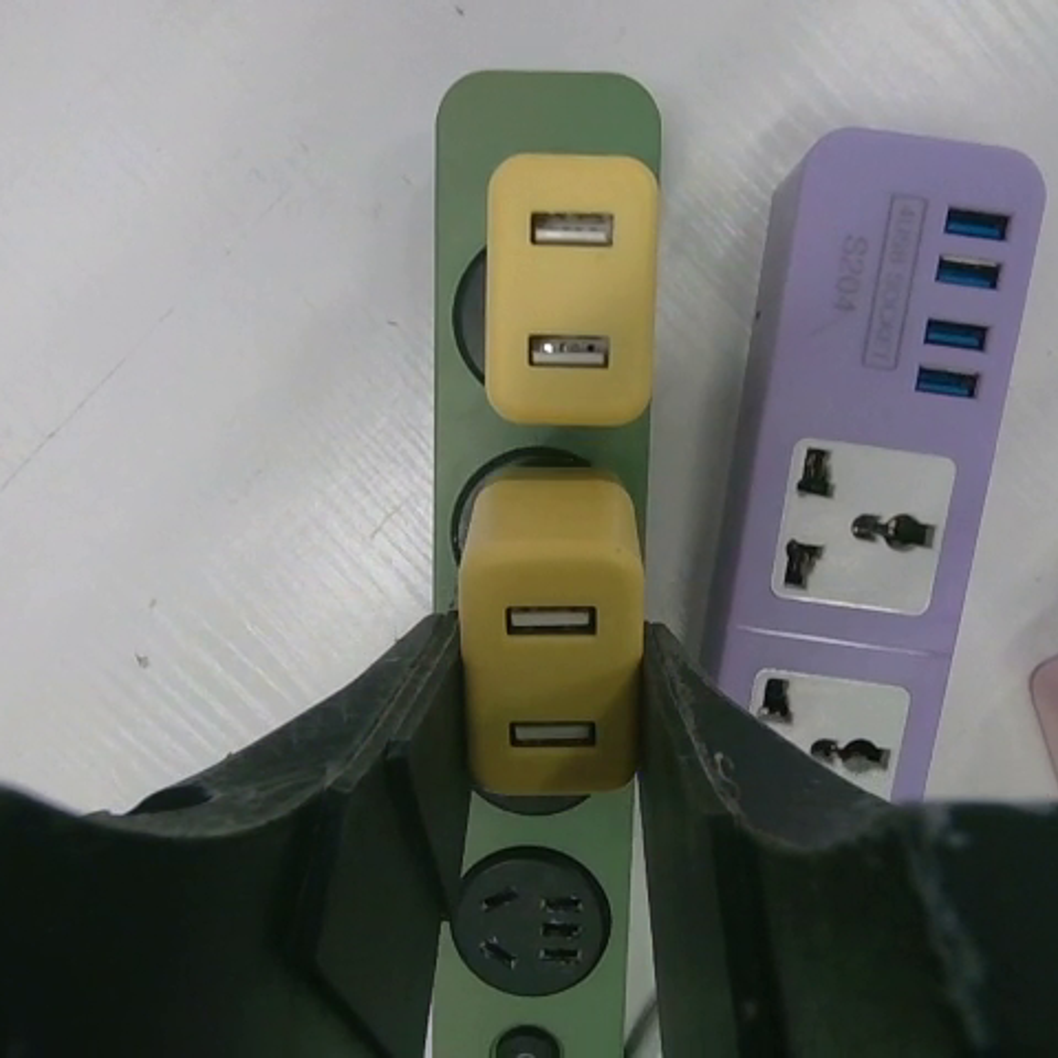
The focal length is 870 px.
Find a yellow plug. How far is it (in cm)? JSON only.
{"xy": [569, 241], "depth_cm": 12.7}
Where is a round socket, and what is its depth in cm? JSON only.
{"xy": [532, 924], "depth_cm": 19.4}
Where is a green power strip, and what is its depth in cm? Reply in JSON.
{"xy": [497, 115], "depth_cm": 16.8}
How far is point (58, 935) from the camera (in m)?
0.041
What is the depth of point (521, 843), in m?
0.193
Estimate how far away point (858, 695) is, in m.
0.183
